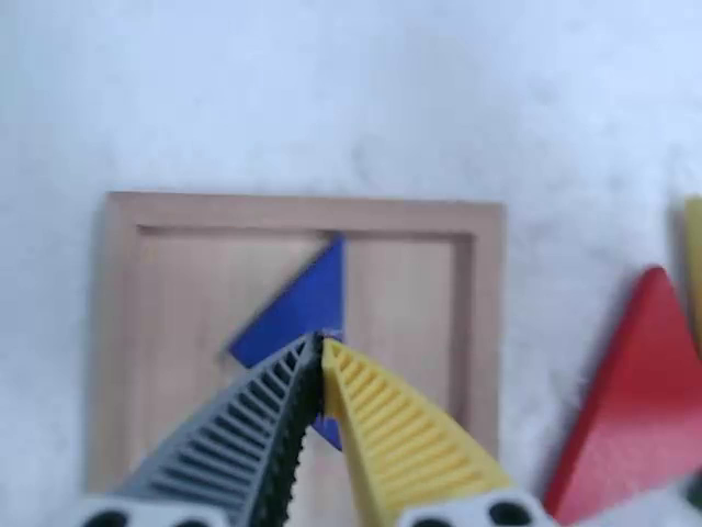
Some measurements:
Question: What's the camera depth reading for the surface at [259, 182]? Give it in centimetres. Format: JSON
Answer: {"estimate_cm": 15.7}

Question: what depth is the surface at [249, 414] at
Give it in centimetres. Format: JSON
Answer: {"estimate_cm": 9.5}

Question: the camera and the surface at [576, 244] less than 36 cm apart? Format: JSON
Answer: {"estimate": true}

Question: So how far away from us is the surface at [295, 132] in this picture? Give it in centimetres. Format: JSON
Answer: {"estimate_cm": 15.8}

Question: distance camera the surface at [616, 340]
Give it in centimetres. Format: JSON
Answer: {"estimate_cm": 15.8}

